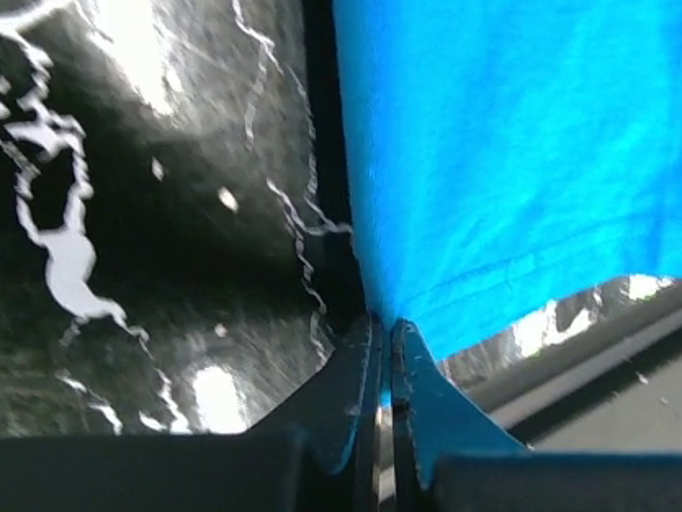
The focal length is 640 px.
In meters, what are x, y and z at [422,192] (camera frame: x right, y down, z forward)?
(0.018, -0.014, 0.138)

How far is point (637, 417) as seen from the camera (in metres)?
0.26

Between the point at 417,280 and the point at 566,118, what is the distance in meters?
0.06

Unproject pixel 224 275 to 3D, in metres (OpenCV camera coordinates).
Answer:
(-0.024, 0.004, 0.134)

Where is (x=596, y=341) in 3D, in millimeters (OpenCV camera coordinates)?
(95, 32, 230)

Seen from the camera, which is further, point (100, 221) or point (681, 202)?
point (681, 202)

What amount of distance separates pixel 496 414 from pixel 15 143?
8.5 cm

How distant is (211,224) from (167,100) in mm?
26

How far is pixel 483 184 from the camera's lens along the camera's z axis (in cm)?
14.7

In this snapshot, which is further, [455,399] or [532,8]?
[532,8]

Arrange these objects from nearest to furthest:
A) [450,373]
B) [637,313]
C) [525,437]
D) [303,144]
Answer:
[525,437] → [450,373] → [303,144] → [637,313]

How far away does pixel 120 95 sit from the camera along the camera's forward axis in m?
0.11

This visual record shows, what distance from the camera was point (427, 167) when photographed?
13.7 centimetres

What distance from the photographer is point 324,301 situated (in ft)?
0.49

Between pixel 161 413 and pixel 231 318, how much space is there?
0.03 metres

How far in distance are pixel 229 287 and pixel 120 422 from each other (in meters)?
0.04

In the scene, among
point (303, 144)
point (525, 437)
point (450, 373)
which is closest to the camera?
point (525, 437)

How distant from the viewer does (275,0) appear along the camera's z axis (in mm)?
115

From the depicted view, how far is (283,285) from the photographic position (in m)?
0.14

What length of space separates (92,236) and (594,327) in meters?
0.17

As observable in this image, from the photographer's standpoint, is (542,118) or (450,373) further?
(542,118)

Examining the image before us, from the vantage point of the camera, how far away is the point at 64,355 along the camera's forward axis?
12.4cm

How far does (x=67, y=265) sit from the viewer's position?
0.384ft
